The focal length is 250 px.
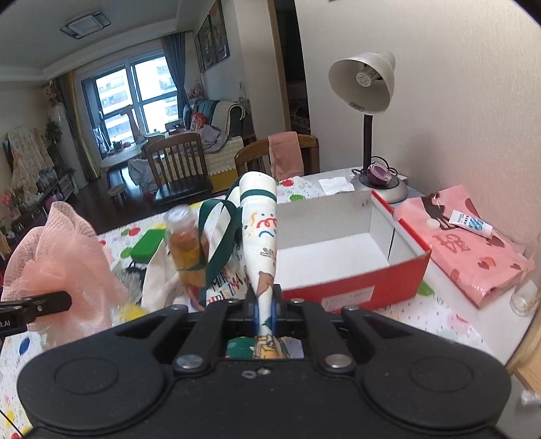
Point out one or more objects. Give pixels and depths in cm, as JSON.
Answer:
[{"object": "printed tote bag", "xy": [259, 236], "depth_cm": 13.1}]

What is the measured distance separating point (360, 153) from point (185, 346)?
3.389ft

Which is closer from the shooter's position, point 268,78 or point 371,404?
point 371,404

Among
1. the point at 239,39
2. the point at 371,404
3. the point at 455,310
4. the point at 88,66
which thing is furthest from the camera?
the point at 88,66

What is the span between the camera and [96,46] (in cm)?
256.8

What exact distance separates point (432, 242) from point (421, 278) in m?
0.15

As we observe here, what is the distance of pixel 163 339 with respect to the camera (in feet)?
0.22

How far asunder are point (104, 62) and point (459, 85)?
207.65 inches

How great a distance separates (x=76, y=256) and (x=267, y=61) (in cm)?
225.7

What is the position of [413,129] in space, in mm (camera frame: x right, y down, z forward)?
(462, -314, 646)

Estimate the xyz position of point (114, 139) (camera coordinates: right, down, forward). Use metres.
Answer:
(-3.020, -1.798, 4.157)

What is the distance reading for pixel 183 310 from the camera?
86 millimetres

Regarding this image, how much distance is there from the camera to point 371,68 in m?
0.41

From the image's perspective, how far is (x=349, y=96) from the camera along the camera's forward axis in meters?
0.48

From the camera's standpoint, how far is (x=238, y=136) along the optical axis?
6.755 feet

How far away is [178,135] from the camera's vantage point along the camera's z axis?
1769 millimetres

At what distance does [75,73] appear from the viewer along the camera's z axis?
303.6 cm

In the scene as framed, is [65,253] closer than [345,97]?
Yes
